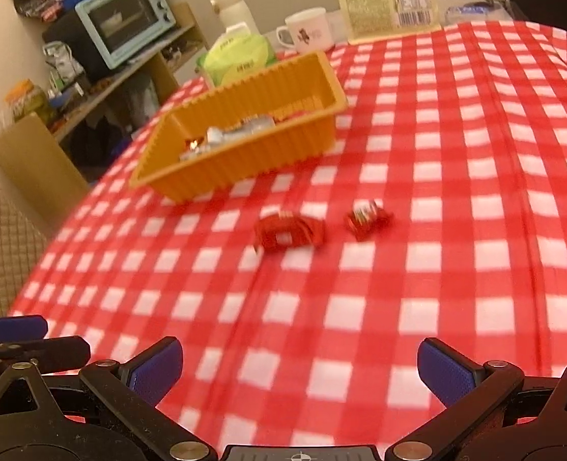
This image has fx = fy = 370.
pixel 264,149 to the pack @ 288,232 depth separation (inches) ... 3.3
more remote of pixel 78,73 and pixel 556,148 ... pixel 78,73
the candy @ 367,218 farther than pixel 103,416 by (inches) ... 10.0
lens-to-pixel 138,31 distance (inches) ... 51.0
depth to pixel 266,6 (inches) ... 53.2
